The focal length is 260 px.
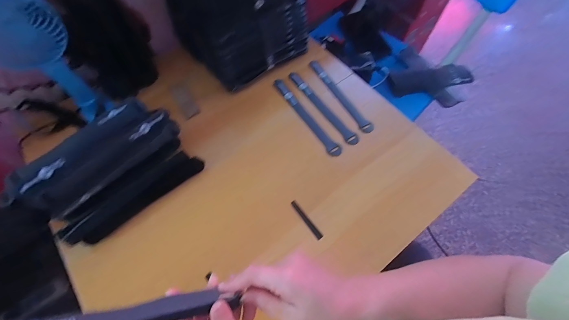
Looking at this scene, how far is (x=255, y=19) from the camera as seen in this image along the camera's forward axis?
0.470 m

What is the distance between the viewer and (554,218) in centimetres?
110.6

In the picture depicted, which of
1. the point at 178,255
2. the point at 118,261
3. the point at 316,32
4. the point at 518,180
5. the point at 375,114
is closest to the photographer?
the point at 118,261

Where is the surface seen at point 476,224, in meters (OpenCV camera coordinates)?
(0.724, 0.243, 0.982)

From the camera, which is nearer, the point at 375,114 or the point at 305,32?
the point at 375,114

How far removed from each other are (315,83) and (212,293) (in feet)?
1.420

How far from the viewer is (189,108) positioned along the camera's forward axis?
1.660ft

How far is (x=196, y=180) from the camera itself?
1.543 ft

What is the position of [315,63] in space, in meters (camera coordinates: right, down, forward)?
(0.068, -0.212, 0.573)

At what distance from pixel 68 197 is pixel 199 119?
0.235 m

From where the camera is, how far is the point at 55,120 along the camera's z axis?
1.655ft

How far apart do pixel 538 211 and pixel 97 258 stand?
152.3 centimetres

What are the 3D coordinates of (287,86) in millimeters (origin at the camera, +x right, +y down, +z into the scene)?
(7, -151, 538)

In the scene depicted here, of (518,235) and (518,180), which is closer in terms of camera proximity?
(518,235)

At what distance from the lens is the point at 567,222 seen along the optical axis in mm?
1118

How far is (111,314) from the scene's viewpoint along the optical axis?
0.204 metres

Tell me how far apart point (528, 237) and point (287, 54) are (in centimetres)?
119.6

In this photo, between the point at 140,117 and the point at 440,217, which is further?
the point at 440,217

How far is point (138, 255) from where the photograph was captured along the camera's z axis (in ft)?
1.324

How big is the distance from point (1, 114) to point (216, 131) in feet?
1.358

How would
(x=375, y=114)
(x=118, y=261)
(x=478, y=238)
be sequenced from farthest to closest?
(x=478, y=238), (x=375, y=114), (x=118, y=261)

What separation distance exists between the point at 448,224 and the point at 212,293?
983 mm

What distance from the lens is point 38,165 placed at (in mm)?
373
